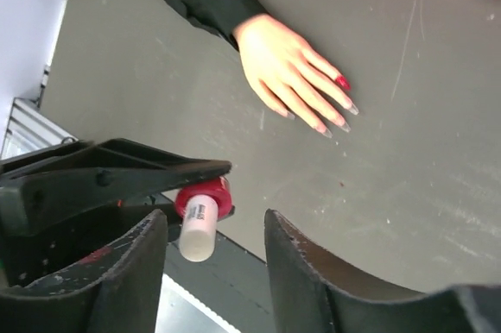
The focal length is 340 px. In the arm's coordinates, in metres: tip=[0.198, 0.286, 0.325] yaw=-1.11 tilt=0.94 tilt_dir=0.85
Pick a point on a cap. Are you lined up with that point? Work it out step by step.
Cap: pixel (197, 229)
Going straight down, the gripper lands at: (330, 179)
Error right in the image ≈ -0.013 m
Error up in the image ≈ -0.008 m
Image right, in the arm's axes = (cos(yaw), sin(yaw)) = (cos(-1.11), sin(-1.11)) = (0.445, -0.896)
Image up, in the arm's axes = (-sin(yaw), cos(yaw)) = (0.896, 0.445)
Move = error right × image right + error up × image up = -0.013 × (0.445, -0.896) + (-0.008) × (0.896, 0.445) = (-0.013, 0.008) m
New position = tip + move = (0.198, 0.286) + (-0.013, 0.008) = (0.185, 0.294) m
Length of the move = √((-0.013)² + 0.008²) = 0.015 m
Lined up (within 0.02 m)? 0.015 < 0.02, so yes
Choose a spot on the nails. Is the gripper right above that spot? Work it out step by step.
Nails: pixel (343, 82)
Going straight down, the gripper lands at: (330, 179)
Error right in the image ≈ 0.017 m
Error up in the image ≈ 0.115 m
Image right, in the arm's axes = (cos(yaw), sin(yaw)) = (cos(-1.11), sin(-1.11)) = (0.445, -0.896)
Image up, in the arm's axes = (-sin(yaw), cos(yaw)) = (0.896, 0.445)
Move = error right × image right + error up × image up = 0.017 × (0.445, -0.896) + 0.115 × (0.896, 0.445) = (0.111, 0.036) m
New position = tip + move = (0.198, 0.286) + (0.111, 0.036) = (0.309, 0.322) m
Length of the move = √(0.111² + 0.036²) = 0.117 m
Lined up (within 0.02 m)? 0.117 ≥ 0.02, so no
